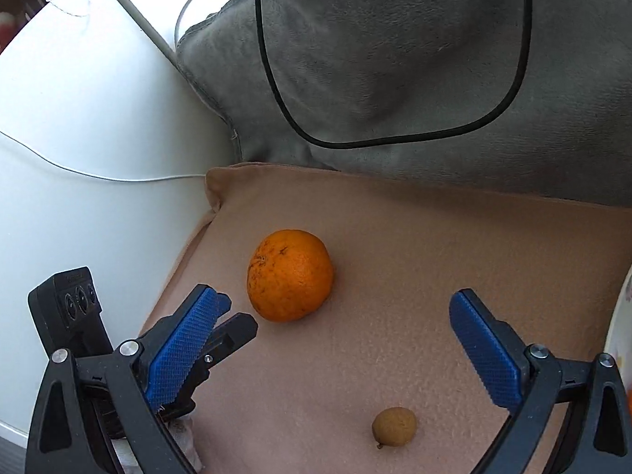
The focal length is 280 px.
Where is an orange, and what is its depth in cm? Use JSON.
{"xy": [289, 270], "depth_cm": 19.1}
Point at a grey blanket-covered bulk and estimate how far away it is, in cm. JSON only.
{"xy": [395, 29], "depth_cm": 12.0}
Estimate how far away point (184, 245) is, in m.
0.346
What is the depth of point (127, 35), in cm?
22.5
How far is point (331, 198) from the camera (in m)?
0.274
